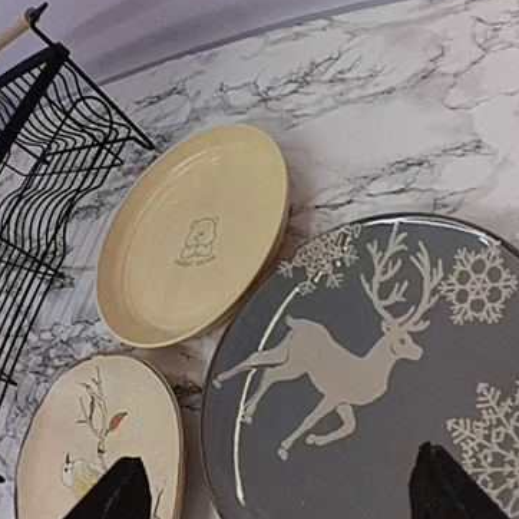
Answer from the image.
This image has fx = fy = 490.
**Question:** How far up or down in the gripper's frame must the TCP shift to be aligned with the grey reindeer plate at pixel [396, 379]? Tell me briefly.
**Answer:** Move 9.3 cm down.

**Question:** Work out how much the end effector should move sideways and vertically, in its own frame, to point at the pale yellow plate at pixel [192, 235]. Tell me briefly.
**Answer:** Move the gripper 6.5 cm left and 9.7 cm down.

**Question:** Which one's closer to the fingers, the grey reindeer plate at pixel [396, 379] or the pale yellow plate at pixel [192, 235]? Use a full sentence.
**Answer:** From the fingertips, the nearer of the grey reindeer plate at pixel [396, 379] and the pale yellow plate at pixel [192, 235] is the grey reindeer plate.

